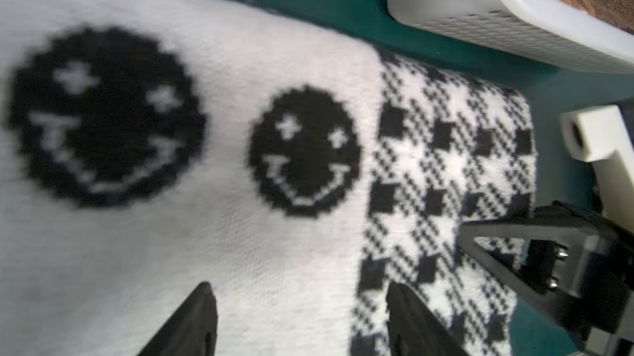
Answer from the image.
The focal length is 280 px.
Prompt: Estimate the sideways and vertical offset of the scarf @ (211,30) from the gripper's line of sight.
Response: left: 4.5 cm, up: 7.4 cm

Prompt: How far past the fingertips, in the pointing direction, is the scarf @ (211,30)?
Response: roughly 8.3 cm

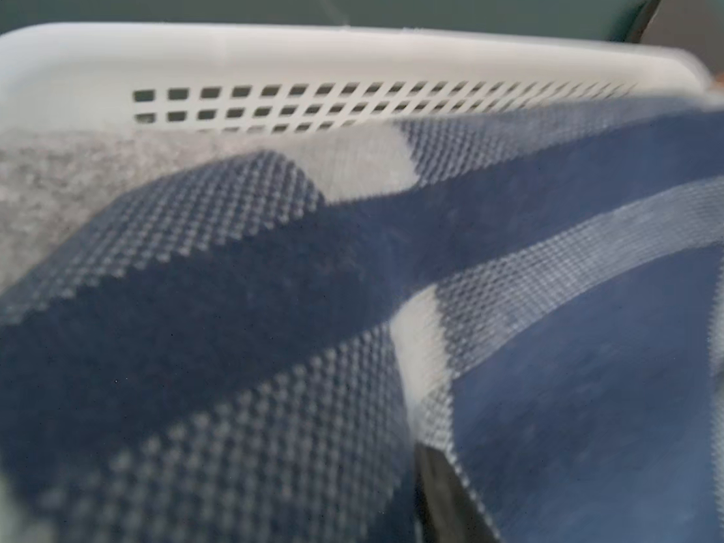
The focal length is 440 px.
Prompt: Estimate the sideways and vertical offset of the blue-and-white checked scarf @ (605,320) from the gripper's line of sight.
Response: right: 7.6 cm, up: 0.8 cm

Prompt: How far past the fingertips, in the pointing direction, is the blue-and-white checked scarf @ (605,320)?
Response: roughly 4.2 cm

